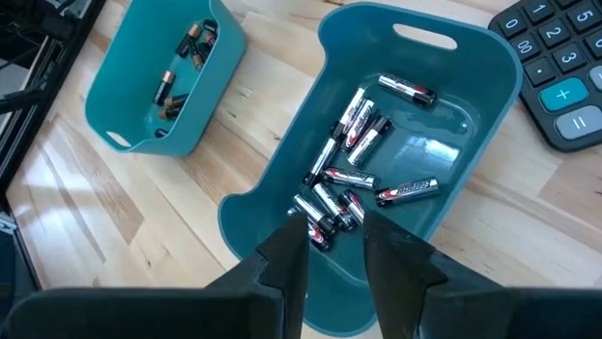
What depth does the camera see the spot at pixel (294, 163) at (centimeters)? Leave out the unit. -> 28.2
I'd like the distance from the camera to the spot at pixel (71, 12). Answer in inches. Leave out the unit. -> 23.8
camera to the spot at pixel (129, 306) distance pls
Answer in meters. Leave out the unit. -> 0.035
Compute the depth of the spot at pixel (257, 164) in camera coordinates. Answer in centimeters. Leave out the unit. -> 33.8
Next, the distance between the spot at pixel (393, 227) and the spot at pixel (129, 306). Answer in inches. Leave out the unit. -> 2.9
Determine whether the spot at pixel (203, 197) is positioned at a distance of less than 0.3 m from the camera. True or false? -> false
